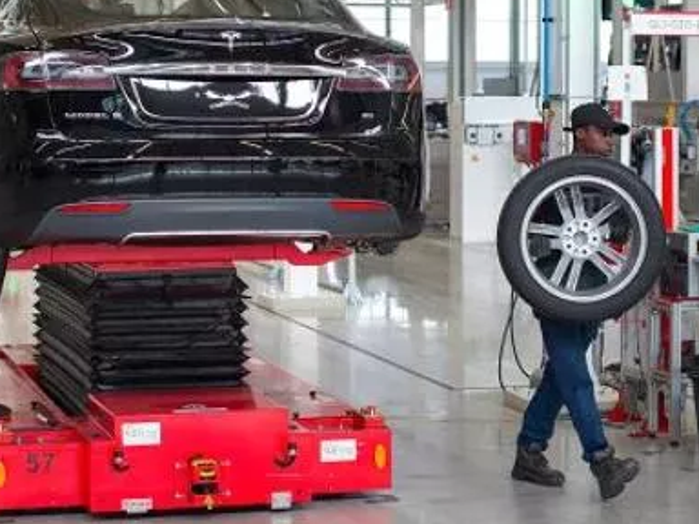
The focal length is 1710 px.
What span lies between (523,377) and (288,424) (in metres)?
3.12

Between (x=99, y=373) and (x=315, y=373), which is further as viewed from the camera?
(x=315, y=373)

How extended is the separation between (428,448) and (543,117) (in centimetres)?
165

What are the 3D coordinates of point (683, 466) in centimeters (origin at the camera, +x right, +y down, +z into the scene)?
(130, 79, 669)

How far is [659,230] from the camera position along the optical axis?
596 cm

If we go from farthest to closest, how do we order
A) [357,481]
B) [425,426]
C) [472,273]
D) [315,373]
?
[472,273] → [315,373] → [425,426] → [357,481]

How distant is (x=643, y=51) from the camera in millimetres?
19867

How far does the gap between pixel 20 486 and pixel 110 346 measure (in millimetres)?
679

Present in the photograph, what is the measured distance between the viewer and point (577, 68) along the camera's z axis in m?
7.62

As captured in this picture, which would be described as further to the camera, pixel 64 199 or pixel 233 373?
pixel 233 373

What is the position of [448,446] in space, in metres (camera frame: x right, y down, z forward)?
(0.41, 0.76, 7.08)

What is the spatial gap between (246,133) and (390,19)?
36010mm

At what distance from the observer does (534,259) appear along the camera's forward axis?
19.8 ft

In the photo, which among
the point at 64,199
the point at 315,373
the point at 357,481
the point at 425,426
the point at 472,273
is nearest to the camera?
the point at 64,199

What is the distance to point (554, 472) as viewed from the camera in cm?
633

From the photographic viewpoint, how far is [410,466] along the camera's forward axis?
668 centimetres

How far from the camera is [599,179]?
19.5 ft

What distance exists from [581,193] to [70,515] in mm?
2119

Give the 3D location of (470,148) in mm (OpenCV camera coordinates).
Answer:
(1209, -1137, 17109)

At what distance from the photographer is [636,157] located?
26.1 feet

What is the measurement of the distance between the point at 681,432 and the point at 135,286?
8.10 ft

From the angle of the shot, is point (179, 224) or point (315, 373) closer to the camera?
point (179, 224)

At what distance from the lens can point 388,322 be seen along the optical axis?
1111 centimetres
